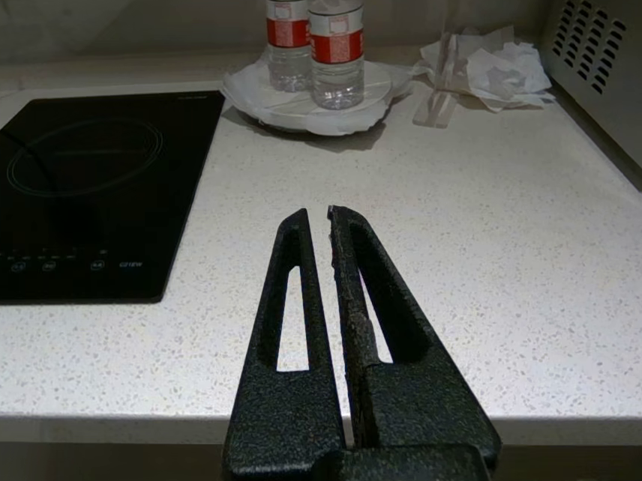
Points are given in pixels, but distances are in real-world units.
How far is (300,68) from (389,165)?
0.192 m

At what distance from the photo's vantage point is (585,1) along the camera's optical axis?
59.6 cm

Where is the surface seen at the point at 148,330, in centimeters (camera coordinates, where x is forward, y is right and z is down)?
(38.2, -14.1, 7.3)

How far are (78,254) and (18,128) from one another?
0.332m

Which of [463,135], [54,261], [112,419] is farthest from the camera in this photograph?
[463,135]

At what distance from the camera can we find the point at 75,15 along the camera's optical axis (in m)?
0.710

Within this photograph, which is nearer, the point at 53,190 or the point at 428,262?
the point at 428,262

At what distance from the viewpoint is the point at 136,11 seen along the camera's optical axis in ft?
2.329

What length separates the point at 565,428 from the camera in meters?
0.335

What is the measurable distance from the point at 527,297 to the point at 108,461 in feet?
1.184

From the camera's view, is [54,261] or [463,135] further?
[463,135]

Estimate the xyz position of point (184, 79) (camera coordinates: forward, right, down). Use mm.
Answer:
(750, -220, -257)

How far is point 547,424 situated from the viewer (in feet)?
1.092

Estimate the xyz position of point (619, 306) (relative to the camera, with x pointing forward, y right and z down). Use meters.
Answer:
(0.401, 0.237, 0.052)

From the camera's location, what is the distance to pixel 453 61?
0.664 m

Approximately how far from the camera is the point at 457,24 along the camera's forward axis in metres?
0.740

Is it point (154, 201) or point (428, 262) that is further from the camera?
point (154, 201)

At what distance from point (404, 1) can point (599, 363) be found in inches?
22.47

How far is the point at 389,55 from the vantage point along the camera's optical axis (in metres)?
0.750

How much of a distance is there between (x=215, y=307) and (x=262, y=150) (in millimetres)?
256

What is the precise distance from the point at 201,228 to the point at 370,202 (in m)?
0.176

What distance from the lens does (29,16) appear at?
707mm

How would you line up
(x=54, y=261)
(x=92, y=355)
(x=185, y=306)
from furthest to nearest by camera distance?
(x=54, y=261)
(x=185, y=306)
(x=92, y=355)
